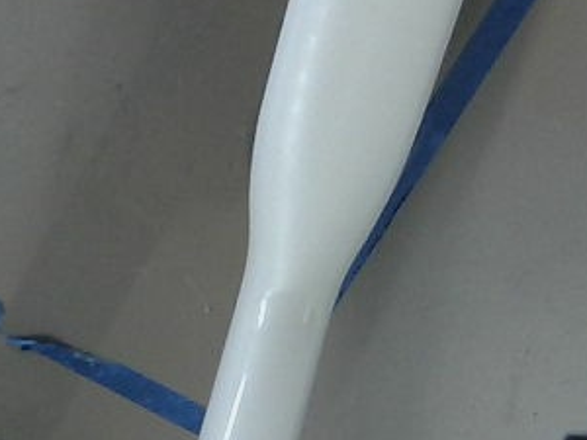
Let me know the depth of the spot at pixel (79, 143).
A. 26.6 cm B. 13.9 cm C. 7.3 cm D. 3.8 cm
A
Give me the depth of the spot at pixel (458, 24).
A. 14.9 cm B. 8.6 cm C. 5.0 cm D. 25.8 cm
D
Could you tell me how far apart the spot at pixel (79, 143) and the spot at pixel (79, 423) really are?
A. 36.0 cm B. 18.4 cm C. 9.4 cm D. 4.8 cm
C
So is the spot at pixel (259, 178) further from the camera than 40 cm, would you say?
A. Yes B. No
B
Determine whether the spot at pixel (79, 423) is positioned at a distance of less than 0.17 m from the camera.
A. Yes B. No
B
